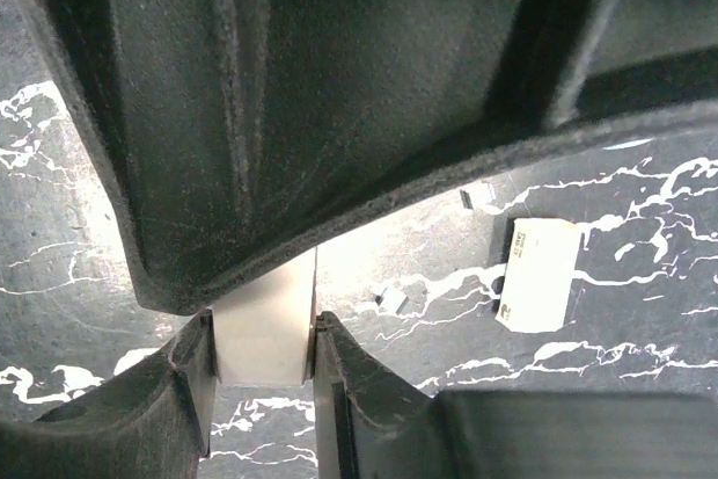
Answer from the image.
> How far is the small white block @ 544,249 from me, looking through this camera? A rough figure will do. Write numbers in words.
twenty-four centimetres
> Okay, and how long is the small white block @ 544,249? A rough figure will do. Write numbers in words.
six centimetres
